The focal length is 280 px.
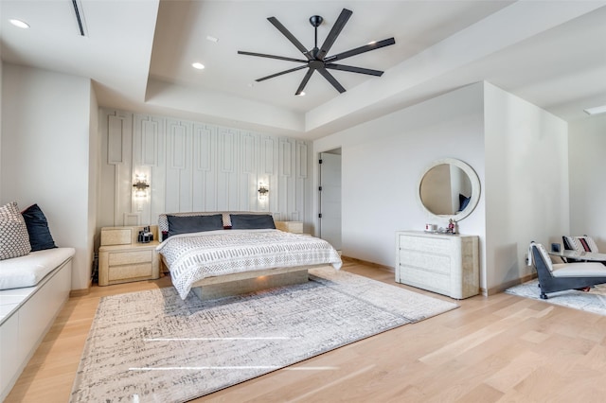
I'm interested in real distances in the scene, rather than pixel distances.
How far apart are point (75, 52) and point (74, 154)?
3.98 feet

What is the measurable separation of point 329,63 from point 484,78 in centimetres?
206

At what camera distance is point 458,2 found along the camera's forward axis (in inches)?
105

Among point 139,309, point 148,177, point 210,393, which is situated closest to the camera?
point 210,393

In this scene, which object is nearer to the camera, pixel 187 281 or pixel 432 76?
pixel 187 281

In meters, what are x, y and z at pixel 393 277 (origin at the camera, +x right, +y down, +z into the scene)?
(1.45, 1.22, 4.48)

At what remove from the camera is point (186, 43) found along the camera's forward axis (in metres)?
3.37

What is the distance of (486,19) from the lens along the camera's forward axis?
2910 mm

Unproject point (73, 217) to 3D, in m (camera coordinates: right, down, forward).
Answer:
(-2.86, 0.19, 3.47)

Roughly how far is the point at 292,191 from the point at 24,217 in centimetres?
447

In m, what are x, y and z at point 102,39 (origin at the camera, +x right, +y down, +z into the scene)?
(-1.95, -1.58, 2.72)

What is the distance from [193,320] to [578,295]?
473 centimetres

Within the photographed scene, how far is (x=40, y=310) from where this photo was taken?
232 centimetres

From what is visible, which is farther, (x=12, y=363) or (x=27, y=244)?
(x=27, y=244)

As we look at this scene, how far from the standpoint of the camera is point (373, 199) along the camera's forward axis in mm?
5328

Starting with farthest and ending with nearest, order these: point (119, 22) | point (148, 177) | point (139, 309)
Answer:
point (148, 177) → point (139, 309) → point (119, 22)

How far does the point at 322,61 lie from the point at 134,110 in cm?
356

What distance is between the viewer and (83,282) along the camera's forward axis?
3.54 metres

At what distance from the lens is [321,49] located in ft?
9.07

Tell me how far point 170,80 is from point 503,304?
5643 millimetres

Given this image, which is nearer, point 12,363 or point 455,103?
point 12,363

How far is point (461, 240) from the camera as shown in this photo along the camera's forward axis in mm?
3449

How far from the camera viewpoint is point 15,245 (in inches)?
106
